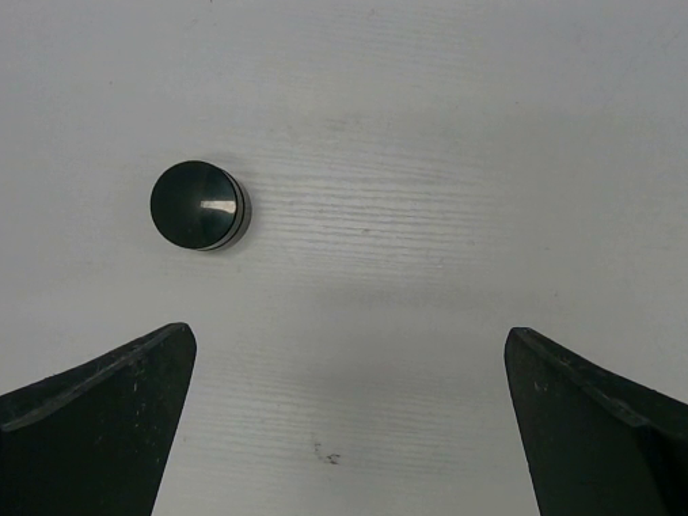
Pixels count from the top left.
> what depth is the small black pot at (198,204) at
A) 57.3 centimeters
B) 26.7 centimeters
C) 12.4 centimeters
B) 26.7 centimeters
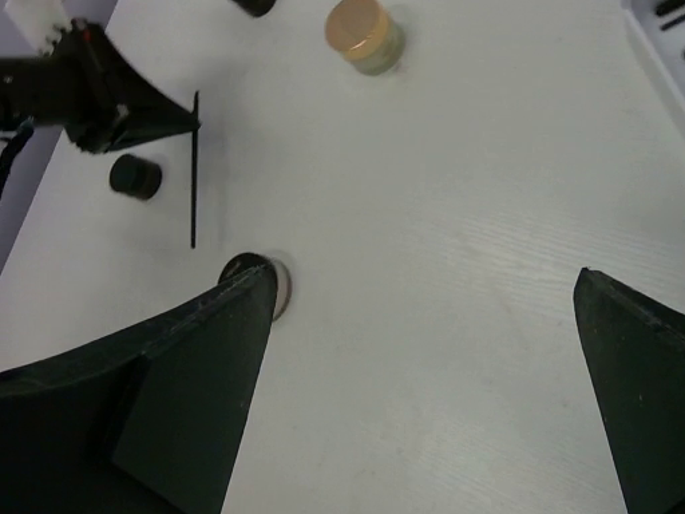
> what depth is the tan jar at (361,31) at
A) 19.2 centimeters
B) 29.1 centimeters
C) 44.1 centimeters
C) 44.1 centimeters
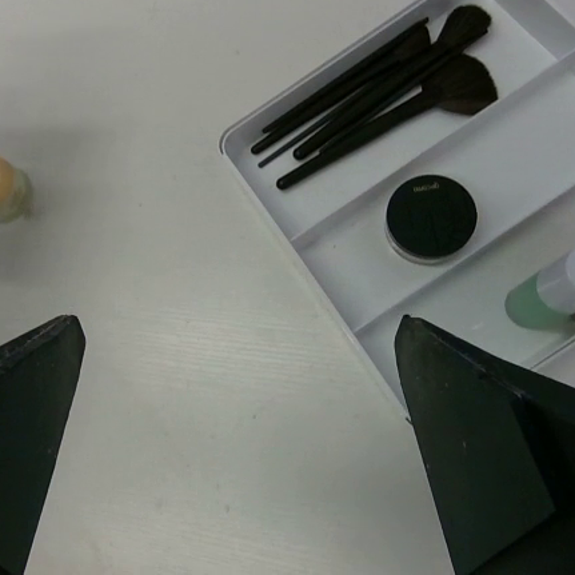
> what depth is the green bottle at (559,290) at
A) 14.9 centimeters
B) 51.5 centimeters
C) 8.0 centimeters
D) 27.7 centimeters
D) 27.7 centimeters
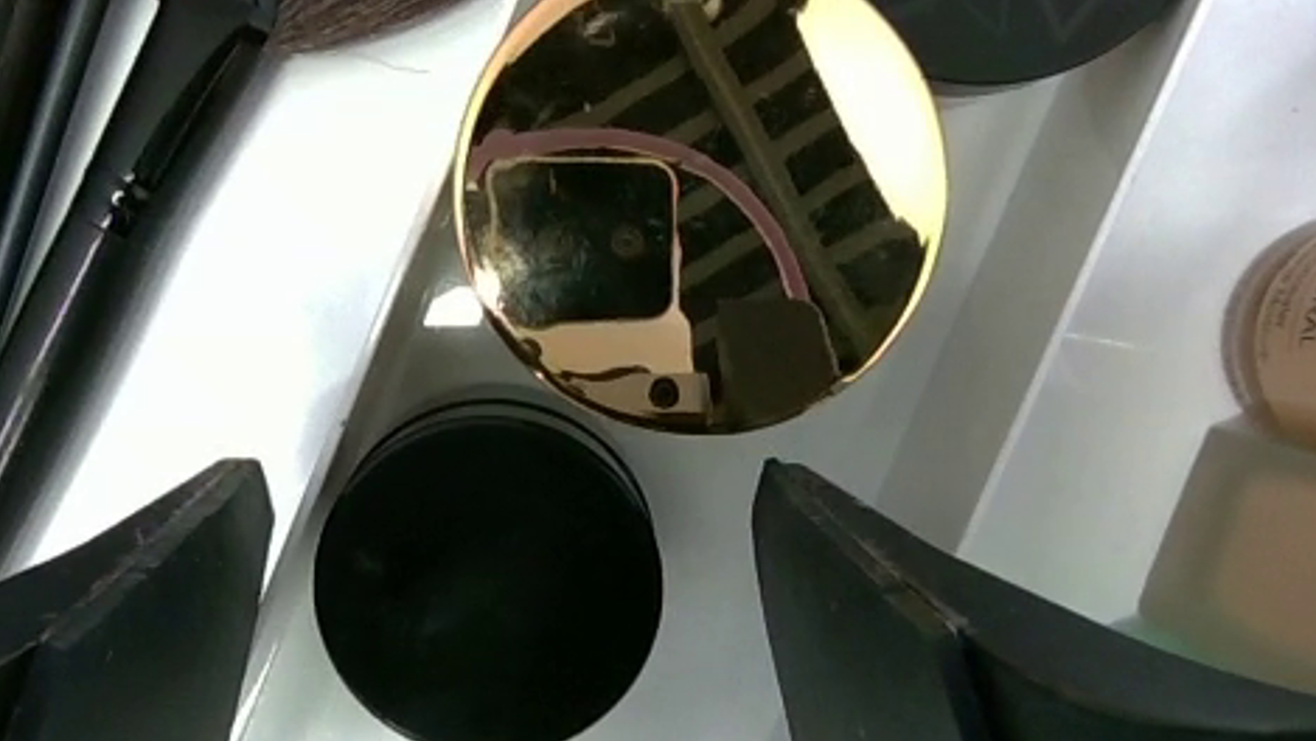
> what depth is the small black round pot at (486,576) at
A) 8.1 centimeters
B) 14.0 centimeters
B) 14.0 centimeters
